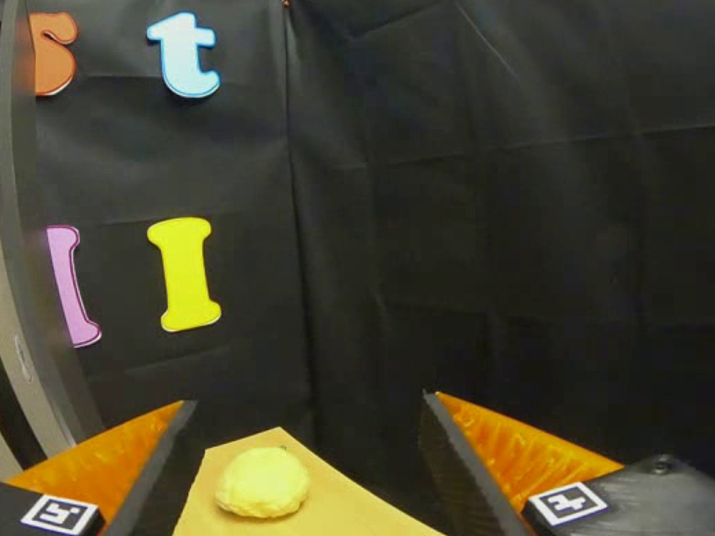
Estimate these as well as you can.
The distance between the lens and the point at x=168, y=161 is 81.8 cm.
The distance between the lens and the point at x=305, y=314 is 107.9 cm.
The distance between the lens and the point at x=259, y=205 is 96.6 cm.
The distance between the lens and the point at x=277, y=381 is 105.2 cm.
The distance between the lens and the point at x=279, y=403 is 106.7 cm.
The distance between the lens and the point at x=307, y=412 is 112.5 cm.
